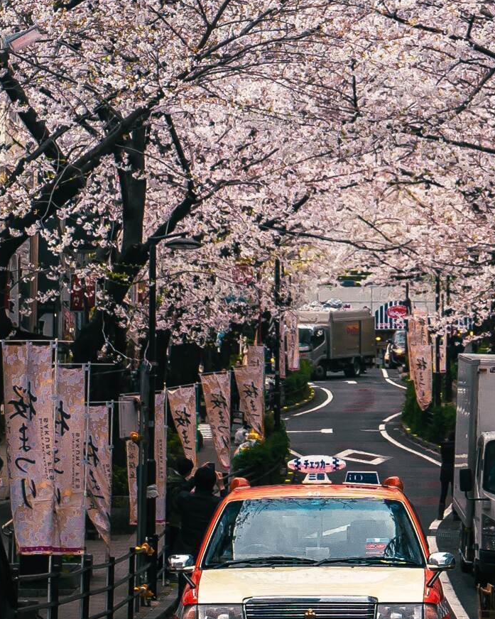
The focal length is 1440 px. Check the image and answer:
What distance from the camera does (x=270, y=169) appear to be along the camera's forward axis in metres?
27.1

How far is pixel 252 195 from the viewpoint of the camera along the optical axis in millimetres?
27978

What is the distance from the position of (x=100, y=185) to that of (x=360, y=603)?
19874mm

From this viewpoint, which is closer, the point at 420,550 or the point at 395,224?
the point at 420,550

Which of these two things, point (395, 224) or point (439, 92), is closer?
point (439, 92)

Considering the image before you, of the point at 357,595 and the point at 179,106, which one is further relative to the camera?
the point at 179,106

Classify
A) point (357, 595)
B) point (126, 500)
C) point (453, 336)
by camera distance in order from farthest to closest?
point (453, 336), point (126, 500), point (357, 595)

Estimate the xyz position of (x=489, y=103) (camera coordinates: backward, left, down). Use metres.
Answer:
(-21.86, -3.69, -3.15)

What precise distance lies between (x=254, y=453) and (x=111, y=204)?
359 inches

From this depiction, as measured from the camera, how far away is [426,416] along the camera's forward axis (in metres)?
50.5

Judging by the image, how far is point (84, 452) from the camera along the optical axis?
15365 millimetres

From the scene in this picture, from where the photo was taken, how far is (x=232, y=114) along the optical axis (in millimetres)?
17916

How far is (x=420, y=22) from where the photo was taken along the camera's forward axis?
17490 millimetres

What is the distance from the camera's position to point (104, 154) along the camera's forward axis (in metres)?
16.5

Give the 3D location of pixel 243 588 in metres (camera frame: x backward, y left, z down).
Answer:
(-9.78, 0.02, 1.88)

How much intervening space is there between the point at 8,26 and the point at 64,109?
577 centimetres

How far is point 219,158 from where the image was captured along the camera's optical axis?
26736mm

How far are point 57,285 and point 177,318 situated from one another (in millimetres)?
3202

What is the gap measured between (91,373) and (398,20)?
1271 cm

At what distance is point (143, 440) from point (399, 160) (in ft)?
21.2

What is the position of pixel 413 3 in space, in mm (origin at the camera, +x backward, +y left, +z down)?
(-17663, -2044, -3772)

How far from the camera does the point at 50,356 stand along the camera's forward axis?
14.1 metres

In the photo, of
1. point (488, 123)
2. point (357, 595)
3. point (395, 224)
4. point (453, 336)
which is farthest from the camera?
point (453, 336)
